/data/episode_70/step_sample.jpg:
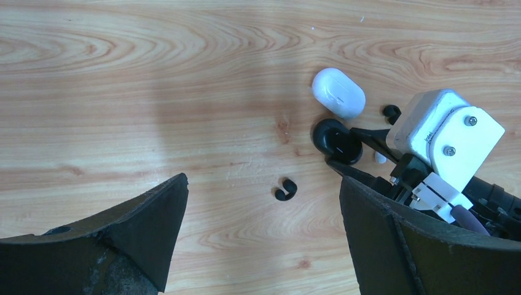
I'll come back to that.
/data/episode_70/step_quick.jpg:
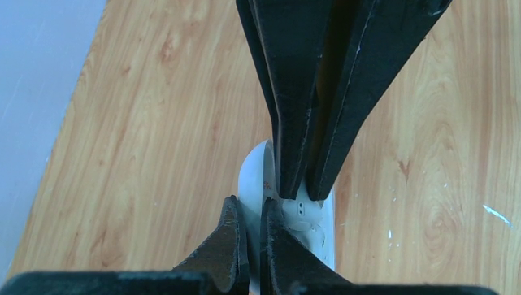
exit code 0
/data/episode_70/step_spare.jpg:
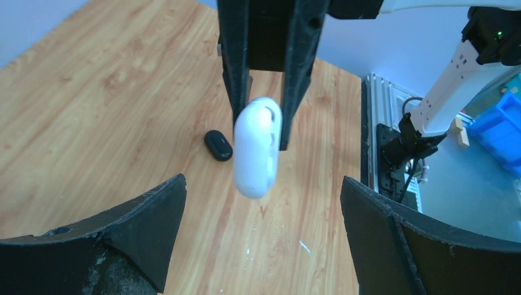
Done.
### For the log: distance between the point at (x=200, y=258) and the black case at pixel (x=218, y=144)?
Around 19.5 cm, point to point.

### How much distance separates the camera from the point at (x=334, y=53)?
Around 80.2 cm.

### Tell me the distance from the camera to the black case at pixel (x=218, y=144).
About 48.9 cm.

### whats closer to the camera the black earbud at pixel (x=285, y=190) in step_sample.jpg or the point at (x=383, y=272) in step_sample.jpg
It's the point at (x=383, y=272) in step_sample.jpg.

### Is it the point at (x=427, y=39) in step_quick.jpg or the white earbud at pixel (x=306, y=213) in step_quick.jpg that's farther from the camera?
The point at (x=427, y=39) in step_quick.jpg is the more distant one.

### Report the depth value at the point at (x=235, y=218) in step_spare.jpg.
Somewhere near 45.4 cm.

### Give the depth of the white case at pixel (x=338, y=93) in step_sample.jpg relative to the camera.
Approximately 28.6 cm.

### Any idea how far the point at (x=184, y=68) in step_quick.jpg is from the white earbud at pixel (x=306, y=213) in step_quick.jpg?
About 42.8 cm apart.

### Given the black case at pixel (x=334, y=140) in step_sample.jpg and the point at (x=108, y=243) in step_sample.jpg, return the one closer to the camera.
Pretty sure it's the point at (x=108, y=243) in step_sample.jpg.

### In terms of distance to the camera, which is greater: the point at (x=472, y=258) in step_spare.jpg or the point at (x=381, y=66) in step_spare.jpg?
It's the point at (x=381, y=66) in step_spare.jpg.

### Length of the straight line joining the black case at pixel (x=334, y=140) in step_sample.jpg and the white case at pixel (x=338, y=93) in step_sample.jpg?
I'd say 5.2 cm.

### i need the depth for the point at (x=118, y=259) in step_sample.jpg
Somewhere near 7.8 cm.

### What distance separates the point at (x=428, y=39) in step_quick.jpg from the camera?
43.7 cm or so.

